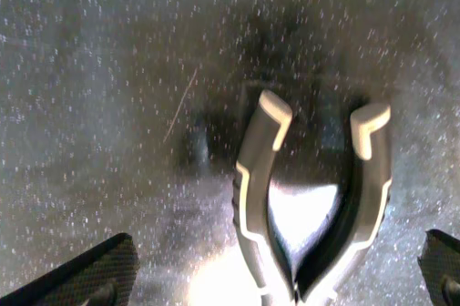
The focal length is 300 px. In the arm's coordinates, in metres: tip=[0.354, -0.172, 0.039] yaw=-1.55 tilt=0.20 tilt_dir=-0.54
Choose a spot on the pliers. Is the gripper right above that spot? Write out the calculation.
Pliers: pixel (257, 190)
Going straight down, the gripper lands at: (270, 229)
Gap right in the picture ≈ -0.005 m
Gap up in the picture ≈ 0.017 m
Picture right, in the arm's axes = (cos(yaw), sin(yaw)) = (cos(-1.55), sin(-1.55)) = (0.021, -1.000)
Picture up, in the arm's axes = (-sin(yaw), cos(yaw)) = (1.000, 0.021)
Move = gap right * picture right + gap up * picture up = -0.005 * (0.021, -1.000) + 0.017 * (1.000, 0.021) = (0.017, 0.005) m
Target = tip + move = (0.354, -0.172) + (0.017, 0.005) = (0.371, -0.167) m
Length of the move = sqrt(0.017^2 + 0.005^2) = 0.018 m
Lined up (within 0.02 m)? 0.018 < 0.02, so yes
